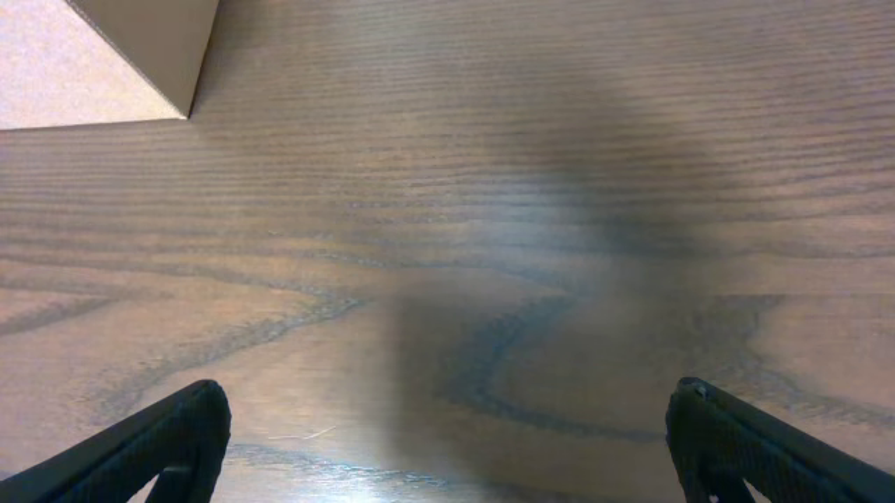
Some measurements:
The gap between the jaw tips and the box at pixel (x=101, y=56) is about 21.4 cm.
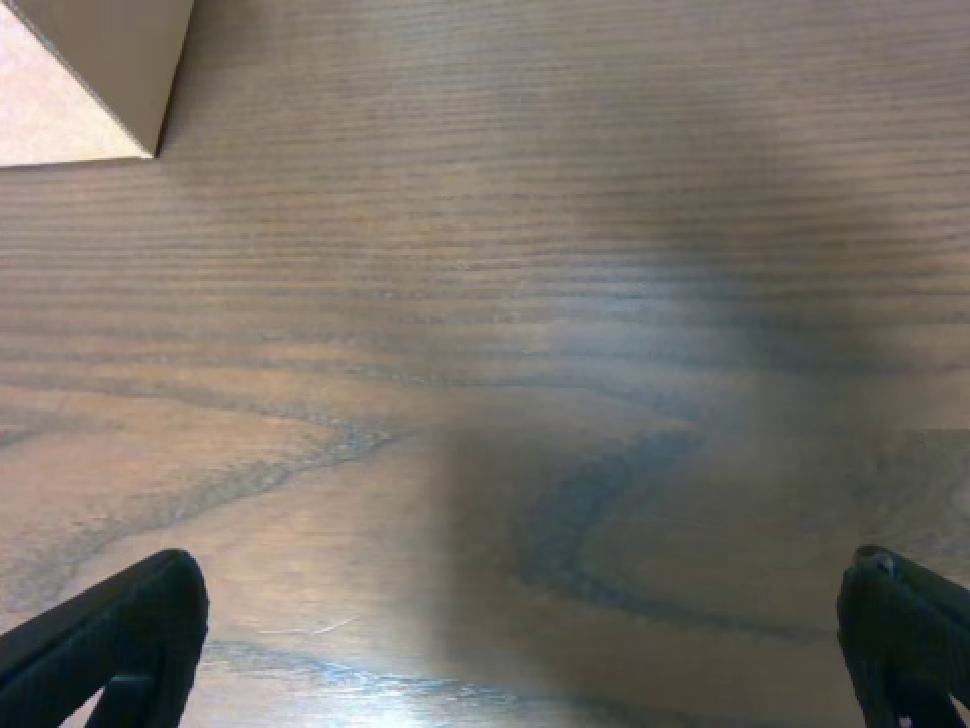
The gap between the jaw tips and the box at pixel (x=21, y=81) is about 21.7 cm.
